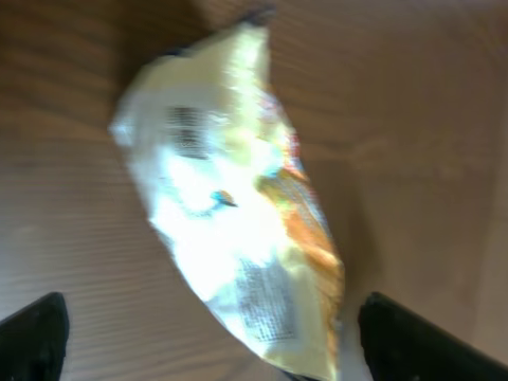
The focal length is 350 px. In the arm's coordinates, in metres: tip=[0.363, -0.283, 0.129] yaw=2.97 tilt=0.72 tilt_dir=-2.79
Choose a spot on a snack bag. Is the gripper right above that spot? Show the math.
Snack bag: pixel (204, 133)
Where the gripper would land: (70, 226)
Error right in the image ~ 0.045 m
Error up in the image ~ 0.052 m
Image right, in the arm's axes = (cos(yaw), sin(yaw)) = (cos(2.97), sin(2.97)) = (-0.985, 0.171)
Image up, in the arm's axes = (-sin(yaw), cos(yaw)) = (-0.171, -0.985)
Move = error right * image right + error up * image up = 0.045 * (-0.985, 0.171) + 0.052 * (-0.171, -0.985) = (-0.053, -0.044) m
Target = tip + move = (0.363, -0.283) + (-0.053, -0.044) = (0.310, -0.327) m
Distance to move = sqrt((-0.053)**2 + (-0.044)**2) = 0.069 m
Lined up (within 0.02 m)? 0.069 >= 0.02, so no
